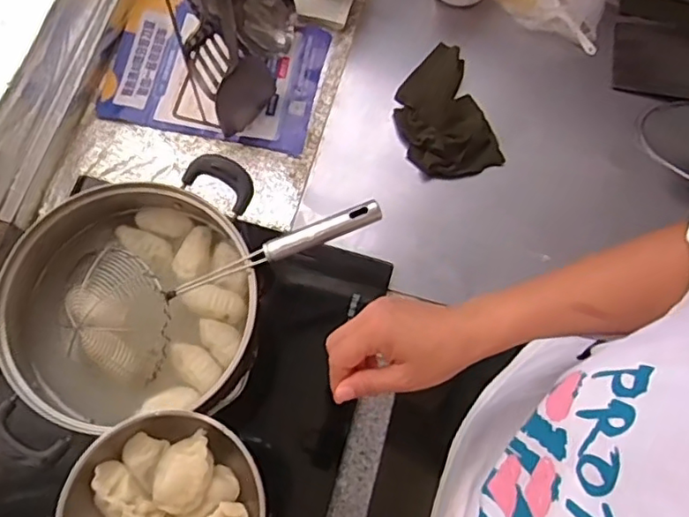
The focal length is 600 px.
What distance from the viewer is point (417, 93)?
805 millimetres

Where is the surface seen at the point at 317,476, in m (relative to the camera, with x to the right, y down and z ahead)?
(-0.039, 0.311, 0.857)

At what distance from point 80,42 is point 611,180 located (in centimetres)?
71.5

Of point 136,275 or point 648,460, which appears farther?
point 136,275

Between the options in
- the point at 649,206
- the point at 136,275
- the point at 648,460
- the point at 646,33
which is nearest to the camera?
the point at 648,460

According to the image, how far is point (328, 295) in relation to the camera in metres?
0.890

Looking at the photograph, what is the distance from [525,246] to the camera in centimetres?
76.5

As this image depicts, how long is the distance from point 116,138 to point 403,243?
1.310 feet

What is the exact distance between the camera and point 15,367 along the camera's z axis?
0.527 m

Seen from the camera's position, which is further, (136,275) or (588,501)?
(136,275)

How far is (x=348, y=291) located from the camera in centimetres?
88.9

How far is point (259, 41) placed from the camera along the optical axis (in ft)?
2.357

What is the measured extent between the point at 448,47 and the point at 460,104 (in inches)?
3.89

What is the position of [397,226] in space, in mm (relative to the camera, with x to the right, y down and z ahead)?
(67, -40, 756)

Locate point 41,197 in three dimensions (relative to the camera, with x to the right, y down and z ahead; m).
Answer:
(-0.378, -0.076, 0.749)

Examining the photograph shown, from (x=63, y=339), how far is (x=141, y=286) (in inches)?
3.78

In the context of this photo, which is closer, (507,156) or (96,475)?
(96,475)

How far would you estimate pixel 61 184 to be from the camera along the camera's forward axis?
0.760 metres

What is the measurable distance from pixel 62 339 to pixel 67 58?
38.2 centimetres

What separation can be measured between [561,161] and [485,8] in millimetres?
258

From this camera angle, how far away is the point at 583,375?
1.222 feet

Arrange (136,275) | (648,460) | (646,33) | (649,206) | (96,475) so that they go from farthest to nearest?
(646,33) → (649,206) → (136,275) → (96,475) → (648,460)

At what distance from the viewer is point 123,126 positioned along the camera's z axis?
0.793m
